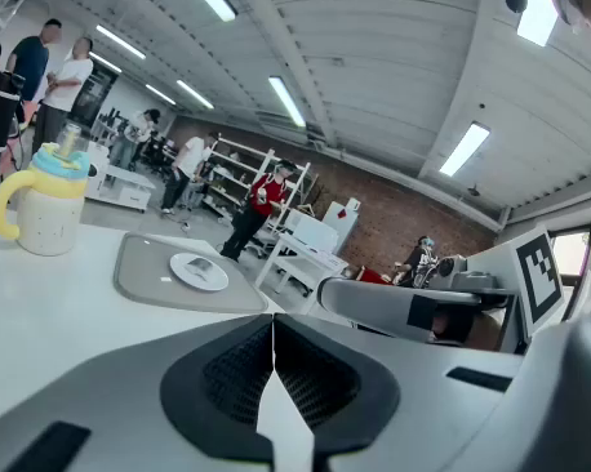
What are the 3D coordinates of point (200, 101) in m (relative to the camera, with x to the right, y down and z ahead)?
(-2.324, -3.354, 3.833)

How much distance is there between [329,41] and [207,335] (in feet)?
9.349

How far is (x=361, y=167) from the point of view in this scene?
3875mm

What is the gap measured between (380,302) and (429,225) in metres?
4.383

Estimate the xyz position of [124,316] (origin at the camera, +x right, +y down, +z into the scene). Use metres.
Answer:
(-0.274, 0.142, 0.243)

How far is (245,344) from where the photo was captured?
8.2cm

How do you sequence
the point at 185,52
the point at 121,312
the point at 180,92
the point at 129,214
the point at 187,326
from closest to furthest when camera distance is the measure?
1. the point at 121,312
2. the point at 187,326
3. the point at 129,214
4. the point at 185,52
5. the point at 180,92

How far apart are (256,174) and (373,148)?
257.0cm

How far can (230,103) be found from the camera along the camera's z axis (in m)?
3.967

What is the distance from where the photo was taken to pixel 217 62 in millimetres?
2693

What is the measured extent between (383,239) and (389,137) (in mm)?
1951

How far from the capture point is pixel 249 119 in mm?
4176

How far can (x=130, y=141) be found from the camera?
2.252 meters

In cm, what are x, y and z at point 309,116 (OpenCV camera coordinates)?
(30.6, -231.9, 340.2)

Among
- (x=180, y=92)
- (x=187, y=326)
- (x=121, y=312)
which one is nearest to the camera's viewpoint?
(x=121, y=312)

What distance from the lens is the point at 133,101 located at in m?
3.403

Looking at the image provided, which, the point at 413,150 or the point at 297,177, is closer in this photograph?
the point at 413,150

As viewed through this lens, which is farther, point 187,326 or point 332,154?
point 332,154

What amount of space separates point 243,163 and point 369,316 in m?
4.594

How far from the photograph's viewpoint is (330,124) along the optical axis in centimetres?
344.6

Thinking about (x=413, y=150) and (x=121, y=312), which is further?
(x=413, y=150)

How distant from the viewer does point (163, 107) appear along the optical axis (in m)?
3.791

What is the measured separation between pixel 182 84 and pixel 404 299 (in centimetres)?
553.0
